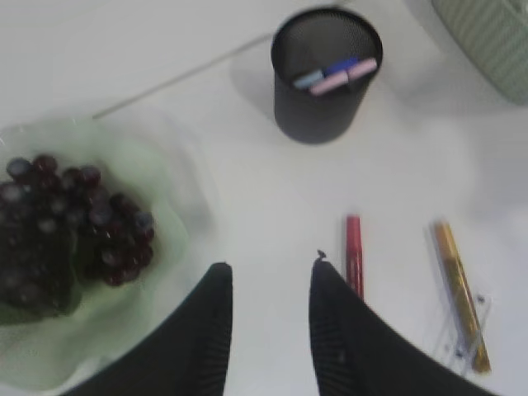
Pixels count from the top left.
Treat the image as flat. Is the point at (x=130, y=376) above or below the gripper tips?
Below

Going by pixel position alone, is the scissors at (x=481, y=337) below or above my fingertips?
Below

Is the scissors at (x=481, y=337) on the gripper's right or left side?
Right

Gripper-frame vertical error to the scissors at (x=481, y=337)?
16.0 cm down

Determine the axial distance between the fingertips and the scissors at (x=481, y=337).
16.3 cm

